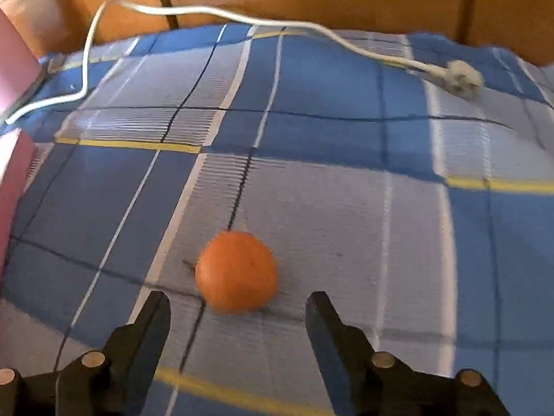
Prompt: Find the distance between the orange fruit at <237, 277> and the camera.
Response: 14.5 cm.

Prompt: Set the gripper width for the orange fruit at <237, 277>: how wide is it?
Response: 3.9 cm.

